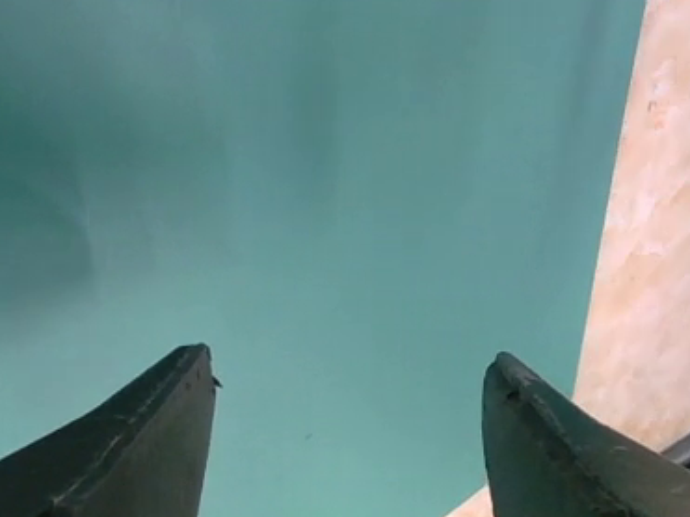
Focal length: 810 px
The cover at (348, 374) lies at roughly 25 centimetres from the camera.
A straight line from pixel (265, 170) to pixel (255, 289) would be 3 centimetres long.
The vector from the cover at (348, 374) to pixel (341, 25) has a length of 11 centimetres.
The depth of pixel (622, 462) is 9 centimetres.
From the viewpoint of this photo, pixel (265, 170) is 20 centimetres away.
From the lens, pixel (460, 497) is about 33 centimetres away.
